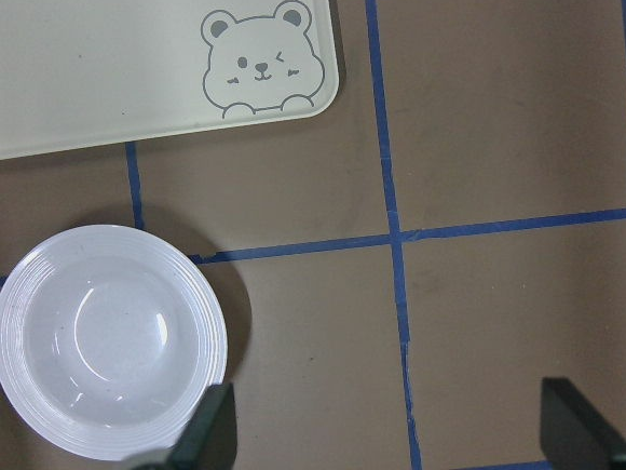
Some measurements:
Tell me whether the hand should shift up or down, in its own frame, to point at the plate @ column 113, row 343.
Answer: down
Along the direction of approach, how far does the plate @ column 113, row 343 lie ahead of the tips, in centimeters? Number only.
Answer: 32.3
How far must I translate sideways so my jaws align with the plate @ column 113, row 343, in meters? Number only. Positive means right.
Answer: -0.243
